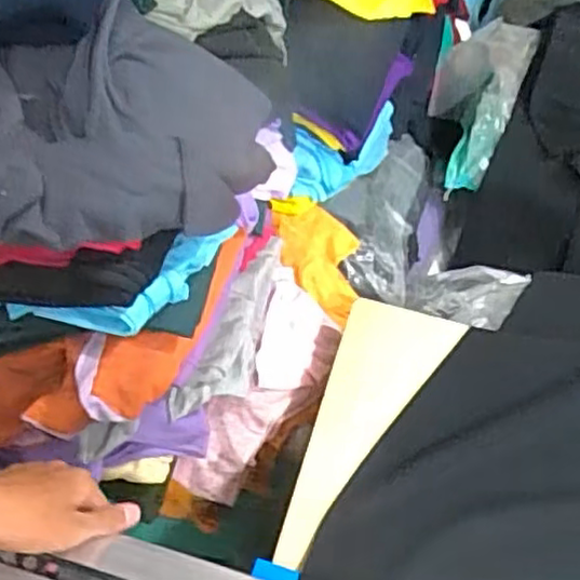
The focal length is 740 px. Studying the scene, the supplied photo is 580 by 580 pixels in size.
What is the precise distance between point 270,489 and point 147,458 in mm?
196

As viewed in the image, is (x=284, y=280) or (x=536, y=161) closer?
(x=284, y=280)

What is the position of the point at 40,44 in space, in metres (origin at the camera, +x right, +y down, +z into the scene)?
(-0.240, -0.236, 0.706)

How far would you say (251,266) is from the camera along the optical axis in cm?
99.3

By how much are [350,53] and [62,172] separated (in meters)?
0.548

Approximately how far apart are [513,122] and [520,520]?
2.621 ft

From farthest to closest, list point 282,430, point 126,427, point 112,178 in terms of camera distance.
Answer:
point 282,430
point 126,427
point 112,178

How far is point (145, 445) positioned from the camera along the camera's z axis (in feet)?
3.037

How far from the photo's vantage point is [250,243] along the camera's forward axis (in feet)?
3.342

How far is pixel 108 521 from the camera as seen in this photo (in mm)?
637

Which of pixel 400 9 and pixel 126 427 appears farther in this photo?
pixel 400 9

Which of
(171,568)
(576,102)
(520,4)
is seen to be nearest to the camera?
(171,568)

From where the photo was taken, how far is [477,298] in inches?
43.35

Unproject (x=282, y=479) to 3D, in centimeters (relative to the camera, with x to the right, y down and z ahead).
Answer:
(-1.1, 26.4, 102.8)

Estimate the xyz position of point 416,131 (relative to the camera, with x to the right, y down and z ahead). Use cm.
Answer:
(28.2, -35.4, 164.8)

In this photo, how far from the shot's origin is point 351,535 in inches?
29.97

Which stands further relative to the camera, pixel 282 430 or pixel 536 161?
pixel 536 161

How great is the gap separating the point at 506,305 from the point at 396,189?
0.394 m

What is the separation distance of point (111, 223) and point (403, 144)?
35.64 inches

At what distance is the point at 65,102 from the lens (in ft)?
2.269

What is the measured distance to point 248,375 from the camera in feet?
3.064

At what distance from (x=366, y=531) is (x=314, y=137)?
59.9 centimetres

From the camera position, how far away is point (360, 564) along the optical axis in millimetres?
748
